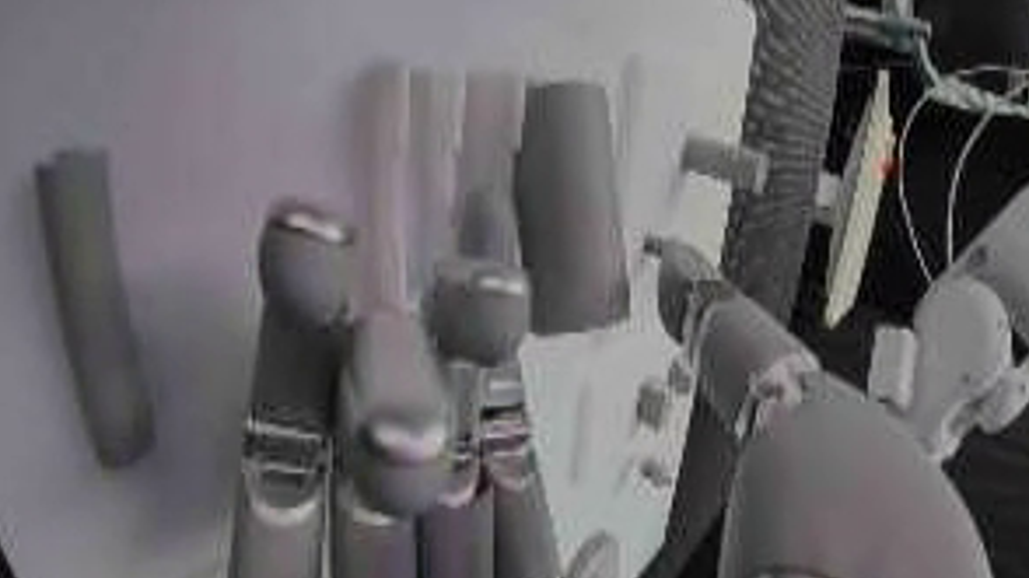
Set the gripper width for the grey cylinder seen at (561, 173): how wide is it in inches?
1.1
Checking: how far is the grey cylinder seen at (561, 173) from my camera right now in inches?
5.0
